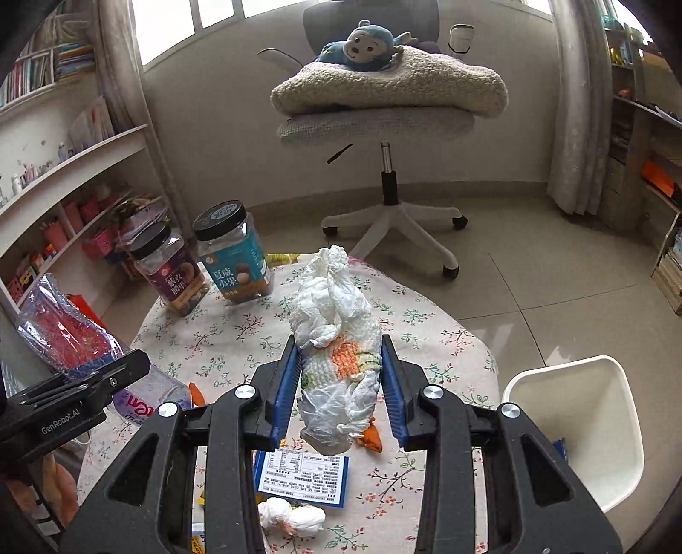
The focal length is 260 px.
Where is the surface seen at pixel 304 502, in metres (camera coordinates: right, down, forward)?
(-0.035, 0.212, 0.179)

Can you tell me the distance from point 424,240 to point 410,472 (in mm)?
683

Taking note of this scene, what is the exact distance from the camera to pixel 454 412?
0.210ft

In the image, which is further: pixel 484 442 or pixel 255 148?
pixel 255 148

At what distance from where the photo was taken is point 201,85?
33.55 inches

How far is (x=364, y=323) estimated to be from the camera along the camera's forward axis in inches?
4.67

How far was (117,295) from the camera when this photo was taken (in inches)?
43.08

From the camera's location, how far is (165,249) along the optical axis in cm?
38.3

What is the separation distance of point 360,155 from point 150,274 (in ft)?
3.354

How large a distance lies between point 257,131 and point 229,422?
126.4 centimetres

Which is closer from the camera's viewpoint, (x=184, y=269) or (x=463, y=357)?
(x=463, y=357)

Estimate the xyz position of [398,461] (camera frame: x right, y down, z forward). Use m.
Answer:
(0.058, 0.185, 0.215)

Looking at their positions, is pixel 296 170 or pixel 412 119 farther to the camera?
pixel 296 170

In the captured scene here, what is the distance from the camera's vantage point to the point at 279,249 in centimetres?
108.0

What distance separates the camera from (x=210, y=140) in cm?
103.9

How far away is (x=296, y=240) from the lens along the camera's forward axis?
110.8cm

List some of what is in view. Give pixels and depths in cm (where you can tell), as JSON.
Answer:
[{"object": "floral-clothed table", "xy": [426, 323], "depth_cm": 37.1}, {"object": "folded fleecy blanket", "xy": [392, 85], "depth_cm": 41.4}, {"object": "blue monkey toy", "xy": [362, 42]}, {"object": "tissue wad", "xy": [291, 515]}]

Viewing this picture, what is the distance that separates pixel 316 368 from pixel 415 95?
0.538 metres
